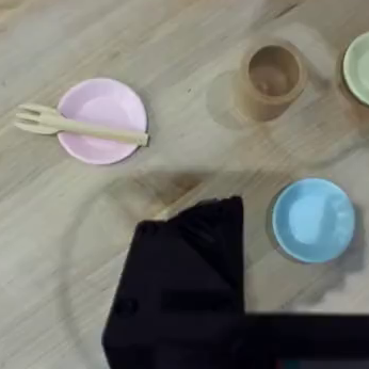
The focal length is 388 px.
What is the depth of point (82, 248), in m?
0.346
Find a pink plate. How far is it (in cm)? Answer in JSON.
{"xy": [103, 117], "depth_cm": 35.5}
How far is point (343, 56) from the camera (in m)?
0.394
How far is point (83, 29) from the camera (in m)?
0.365
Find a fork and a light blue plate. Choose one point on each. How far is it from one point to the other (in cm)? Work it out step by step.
Fork: at (77, 125), depth ≈ 33.9 cm
Light blue plate: at (312, 220), depth ≈ 37.0 cm
Offset in the image plane ≈ 22.8 cm
Depth offset = 37.0 - 33.9 = 3.1 cm
Straight-line distance = √(offset in the image plane² + depth offset²) = √(22.8² + 3.1²) = 23.0 cm
